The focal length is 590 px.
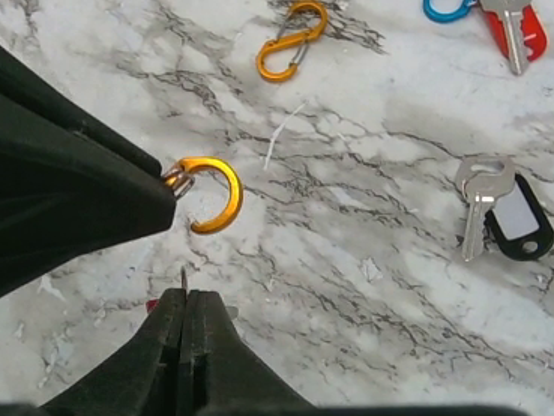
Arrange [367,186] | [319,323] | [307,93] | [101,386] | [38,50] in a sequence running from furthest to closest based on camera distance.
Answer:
1. [38,50]
2. [307,93]
3. [367,186]
4. [319,323]
5. [101,386]

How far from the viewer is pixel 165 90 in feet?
1.049

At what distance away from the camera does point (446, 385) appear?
25.8 centimetres

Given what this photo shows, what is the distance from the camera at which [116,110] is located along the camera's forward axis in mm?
319

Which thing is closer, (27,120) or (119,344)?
(27,120)

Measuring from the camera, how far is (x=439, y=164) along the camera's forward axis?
29.2 centimetres

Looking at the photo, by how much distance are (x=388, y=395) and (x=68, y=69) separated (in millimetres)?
243

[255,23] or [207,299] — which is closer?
[207,299]

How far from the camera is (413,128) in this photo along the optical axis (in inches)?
11.81

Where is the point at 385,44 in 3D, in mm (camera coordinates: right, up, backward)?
(56, 85, -317)

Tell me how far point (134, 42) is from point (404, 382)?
0.229 metres

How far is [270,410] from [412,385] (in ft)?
0.790

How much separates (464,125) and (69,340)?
21.8 cm

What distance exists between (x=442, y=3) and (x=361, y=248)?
5.54 inches

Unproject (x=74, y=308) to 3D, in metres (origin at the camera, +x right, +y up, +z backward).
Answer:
(-0.100, -0.050, -0.282)

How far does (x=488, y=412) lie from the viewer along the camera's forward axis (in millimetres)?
36

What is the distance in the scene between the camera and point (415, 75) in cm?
31.0

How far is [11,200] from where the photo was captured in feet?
0.412

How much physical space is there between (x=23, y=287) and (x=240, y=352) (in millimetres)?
225

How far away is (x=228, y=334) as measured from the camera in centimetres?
11.0

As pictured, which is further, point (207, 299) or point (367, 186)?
point (367, 186)

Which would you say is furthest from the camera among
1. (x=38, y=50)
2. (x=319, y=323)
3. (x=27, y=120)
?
(x=38, y=50)

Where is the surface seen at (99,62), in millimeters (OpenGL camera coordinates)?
(-101, 83, -330)
